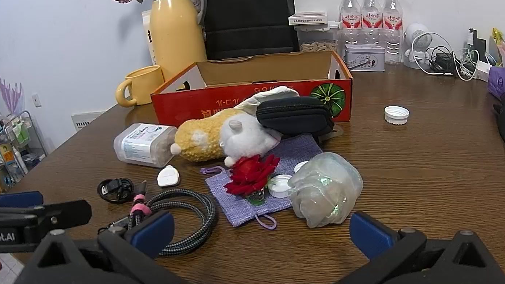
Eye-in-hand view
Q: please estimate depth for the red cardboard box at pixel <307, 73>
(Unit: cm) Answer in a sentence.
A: The red cardboard box at pixel <307, 73> lies at roughly 59.3 cm from the camera.
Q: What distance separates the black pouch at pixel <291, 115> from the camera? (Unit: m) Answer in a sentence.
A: The black pouch at pixel <291, 115> lies at roughly 0.261 m from the camera.
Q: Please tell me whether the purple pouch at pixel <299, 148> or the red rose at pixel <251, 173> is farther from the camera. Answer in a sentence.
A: Of the purple pouch at pixel <299, 148> and the red rose at pixel <251, 173>, the more remote from the camera is the purple pouch.
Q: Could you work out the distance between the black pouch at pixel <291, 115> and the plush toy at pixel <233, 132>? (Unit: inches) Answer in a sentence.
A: The straight-line distance between the black pouch at pixel <291, 115> and the plush toy at pixel <233, 132> is 2.5 in.
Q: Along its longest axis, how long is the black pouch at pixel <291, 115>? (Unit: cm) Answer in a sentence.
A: The actual length of the black pouch at pixel <291, 115> is close to 7.8 cm.
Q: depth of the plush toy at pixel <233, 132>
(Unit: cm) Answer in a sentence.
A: Looking through the camera, the plush toy at pixel <233, 132> is about 27.8 cm away.
